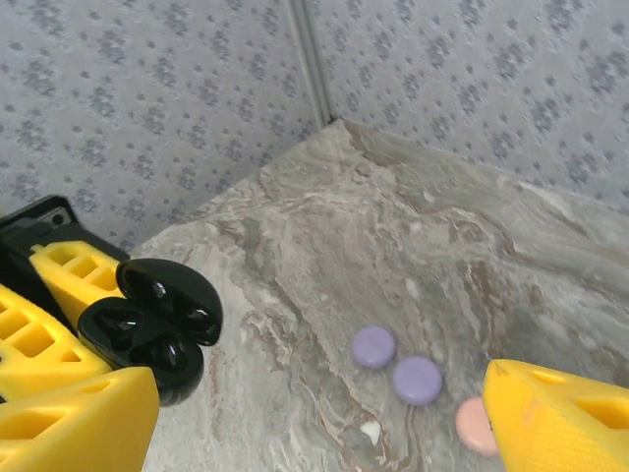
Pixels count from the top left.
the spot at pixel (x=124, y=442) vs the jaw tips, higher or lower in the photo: lower
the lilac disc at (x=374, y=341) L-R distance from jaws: right: 6.5 centimeters
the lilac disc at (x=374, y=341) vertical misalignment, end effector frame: down: 21.3 centimeters
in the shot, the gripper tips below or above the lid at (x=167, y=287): below
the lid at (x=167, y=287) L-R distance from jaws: left: 5.5 centimeters
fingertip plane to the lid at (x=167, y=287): 4.9 centimeters
